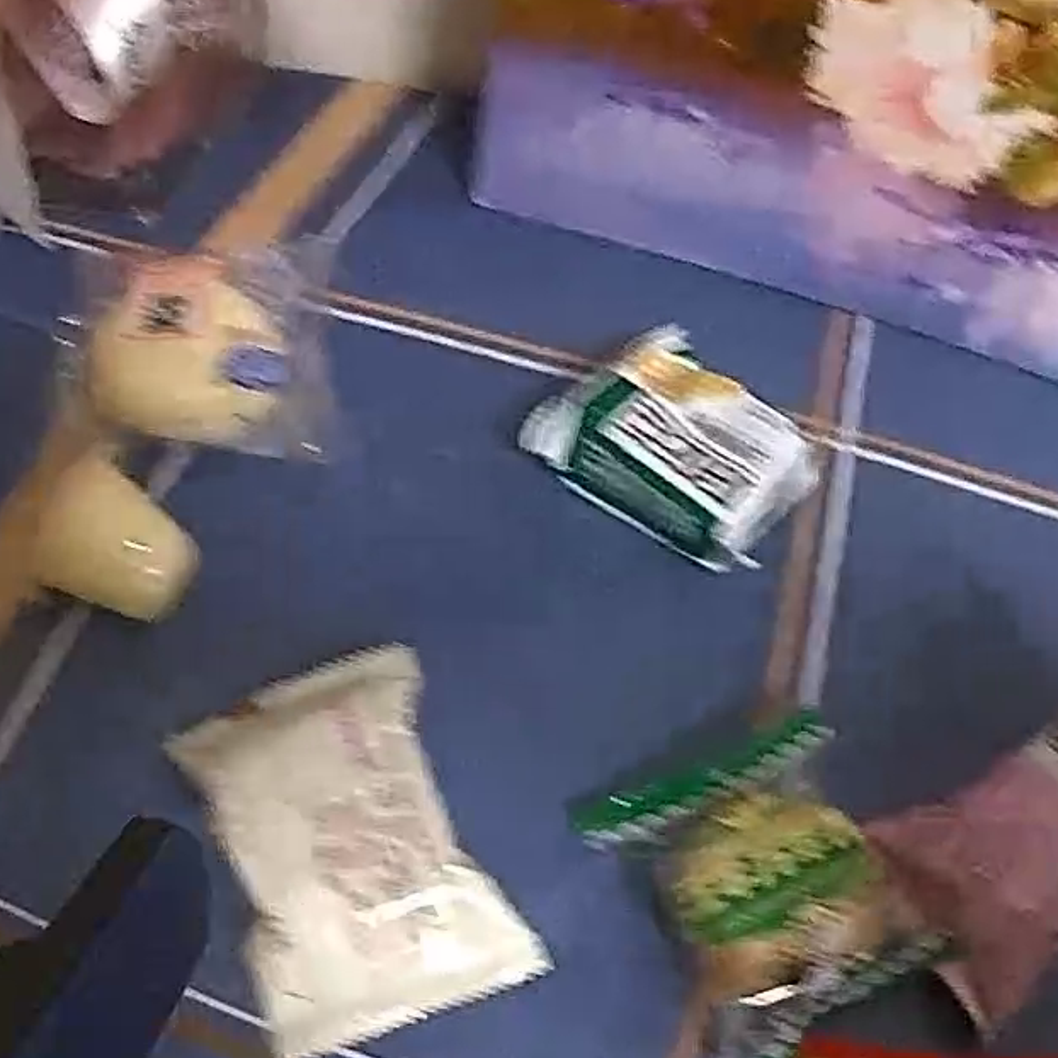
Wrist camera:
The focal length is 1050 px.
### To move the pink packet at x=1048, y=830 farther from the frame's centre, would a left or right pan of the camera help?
left

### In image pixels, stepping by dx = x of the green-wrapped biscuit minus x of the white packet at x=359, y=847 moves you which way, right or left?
right

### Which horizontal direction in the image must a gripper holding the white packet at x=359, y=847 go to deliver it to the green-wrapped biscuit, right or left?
right

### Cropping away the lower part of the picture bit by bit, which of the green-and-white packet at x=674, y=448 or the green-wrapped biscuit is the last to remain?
the green-and-white packet

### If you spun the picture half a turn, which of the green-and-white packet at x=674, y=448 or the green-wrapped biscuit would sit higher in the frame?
the green-wrapped biscuit

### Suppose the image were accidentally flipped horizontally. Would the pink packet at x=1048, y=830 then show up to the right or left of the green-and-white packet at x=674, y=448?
left

